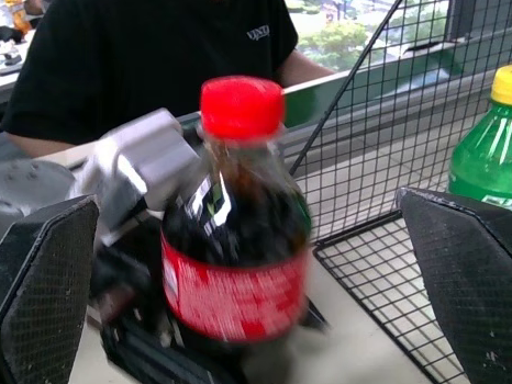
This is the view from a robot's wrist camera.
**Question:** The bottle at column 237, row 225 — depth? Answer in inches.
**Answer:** 6.6

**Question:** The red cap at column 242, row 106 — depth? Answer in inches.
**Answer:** 6.3

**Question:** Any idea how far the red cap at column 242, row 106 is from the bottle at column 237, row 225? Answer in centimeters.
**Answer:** 4.5

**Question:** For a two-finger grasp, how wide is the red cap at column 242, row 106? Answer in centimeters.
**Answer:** 3.2

